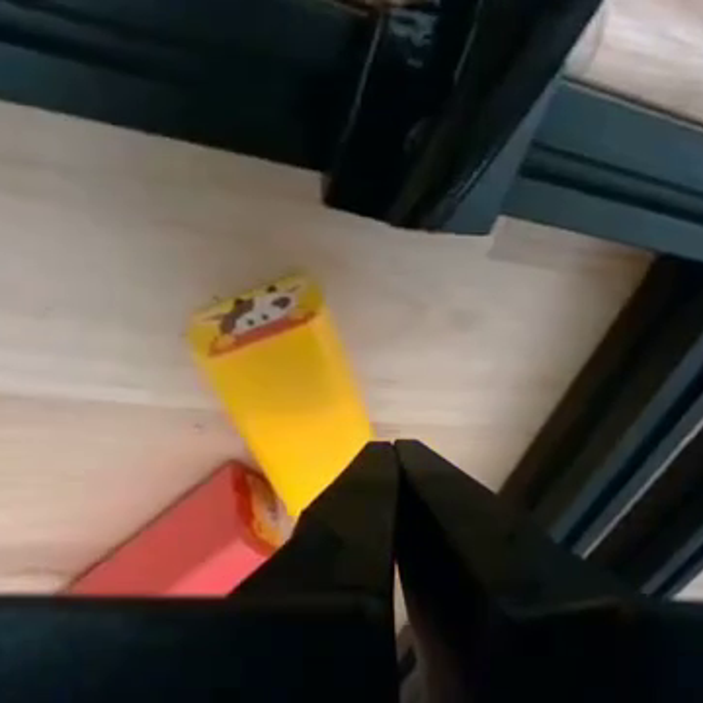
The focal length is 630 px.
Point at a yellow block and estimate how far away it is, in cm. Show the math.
Position in the image: (270, 358)
Endpoints: (232, 419), (349, 370)
Size in pixels = √((349 − 232)² + (419 − 370)²) = 127 px
Actual size ≈ 2.3 cm
Distance from the camera = focal length × actual size / size in pixels = 630 × 2.3 / 127 = 11.4 cm
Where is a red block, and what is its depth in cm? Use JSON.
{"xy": [202, 547], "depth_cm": 13.2}
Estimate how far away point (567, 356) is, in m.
0.140
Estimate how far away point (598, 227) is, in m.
0.096
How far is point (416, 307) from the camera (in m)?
0.121
